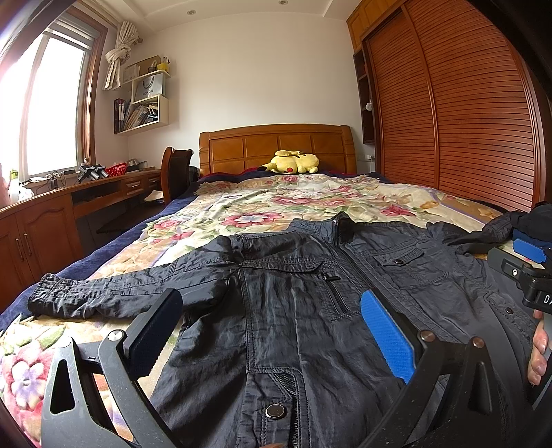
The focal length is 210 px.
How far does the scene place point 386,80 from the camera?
1.143 m

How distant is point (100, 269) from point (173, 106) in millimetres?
1894

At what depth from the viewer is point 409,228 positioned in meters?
0.451

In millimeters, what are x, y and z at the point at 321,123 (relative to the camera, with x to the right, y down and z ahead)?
(479, -1019, 1783)

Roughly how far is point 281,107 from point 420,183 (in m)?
1.361

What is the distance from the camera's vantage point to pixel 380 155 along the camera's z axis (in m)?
1.493

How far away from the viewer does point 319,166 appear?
1788 mm

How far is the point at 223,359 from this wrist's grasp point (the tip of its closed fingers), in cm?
11.1

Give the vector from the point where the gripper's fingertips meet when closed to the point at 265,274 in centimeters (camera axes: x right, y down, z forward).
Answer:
(-0.8, 3.0, 18.7)

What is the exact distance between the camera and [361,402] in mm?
112

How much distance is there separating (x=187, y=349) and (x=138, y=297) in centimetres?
14.2

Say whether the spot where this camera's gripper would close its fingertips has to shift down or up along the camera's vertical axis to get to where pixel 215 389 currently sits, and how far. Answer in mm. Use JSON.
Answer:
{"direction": "down", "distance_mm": 98}

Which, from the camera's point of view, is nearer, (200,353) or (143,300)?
(200,353)

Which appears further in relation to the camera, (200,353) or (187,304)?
(187,304)

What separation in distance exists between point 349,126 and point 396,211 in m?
1.505

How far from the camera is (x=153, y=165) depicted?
5.978 ft

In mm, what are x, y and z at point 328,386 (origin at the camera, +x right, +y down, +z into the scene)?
(48, 127, 137)

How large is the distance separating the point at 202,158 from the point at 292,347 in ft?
6.083

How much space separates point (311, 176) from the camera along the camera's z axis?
1.540 m

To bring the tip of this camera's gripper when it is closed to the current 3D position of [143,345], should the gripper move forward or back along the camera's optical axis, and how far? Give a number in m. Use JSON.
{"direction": "back", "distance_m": 0.067}

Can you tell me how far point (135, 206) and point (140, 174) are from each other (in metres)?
0.274

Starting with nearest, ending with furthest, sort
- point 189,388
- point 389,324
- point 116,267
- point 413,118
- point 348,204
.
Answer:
point 389,324 → point 189,388 → point 116,267 → point 348,204 → point 413,118

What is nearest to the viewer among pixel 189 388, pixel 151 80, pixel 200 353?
pixel 189 388

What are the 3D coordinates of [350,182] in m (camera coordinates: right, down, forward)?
(0.561, -0.344, 1.406)

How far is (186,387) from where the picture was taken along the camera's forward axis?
0.430 feet

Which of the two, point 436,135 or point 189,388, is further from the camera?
point 436,135

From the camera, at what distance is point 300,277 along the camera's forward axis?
0.332 meters
